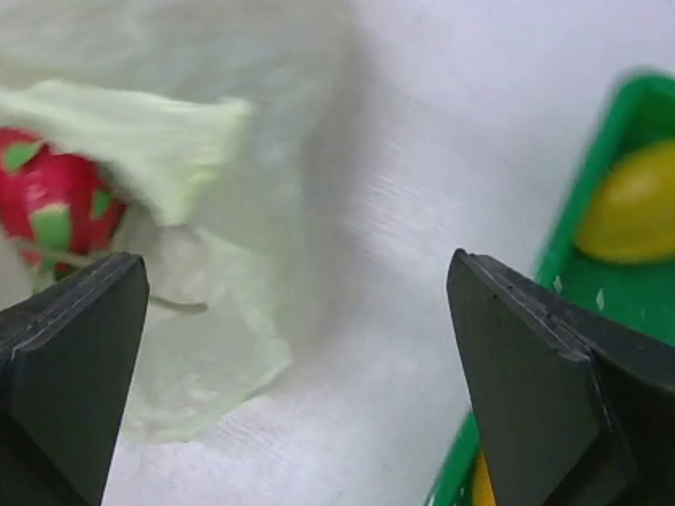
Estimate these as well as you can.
[request] If the robot finishes with the pink dragon fruit at pixel (44, 195) and moves on to the yellow fruit at pixel (669, 197), is its sideways motion in the image to the right or left? Answer in JSON.
[reply] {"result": "right"}
[request] Cutting the photo along a vertical line between the pink dragon fruit at pixel (44, 195) and the yellow fruit at pixel (669, 197), which half, left or right, would the pink dragon fruit at pixel (44, 195) end up in? Answer in JSON.
[reply] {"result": "left"}
